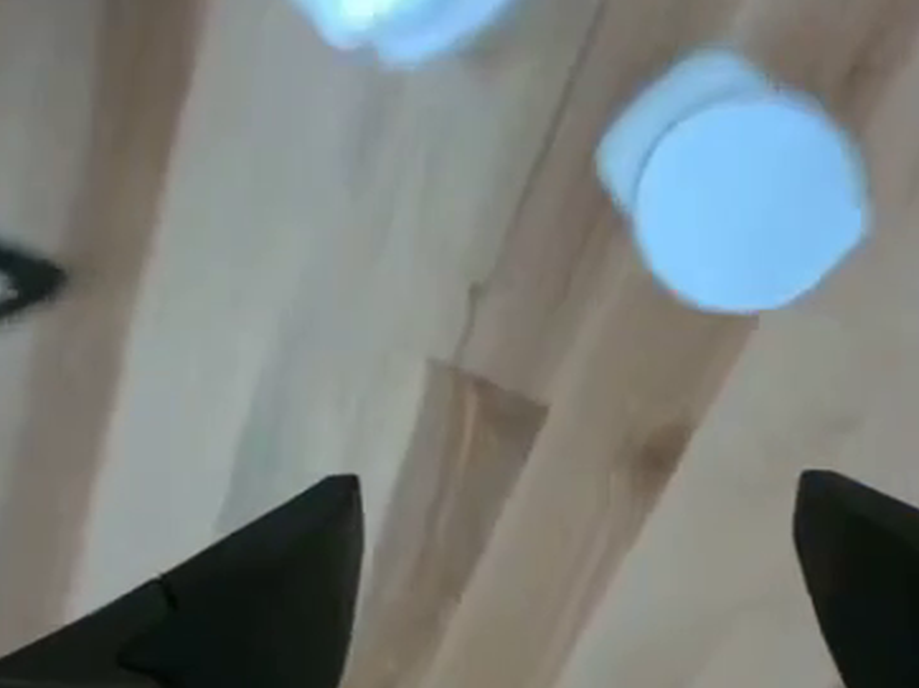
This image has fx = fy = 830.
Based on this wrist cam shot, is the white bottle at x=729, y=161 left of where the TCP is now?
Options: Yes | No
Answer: No
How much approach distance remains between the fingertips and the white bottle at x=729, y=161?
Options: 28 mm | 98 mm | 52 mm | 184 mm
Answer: 52 mm
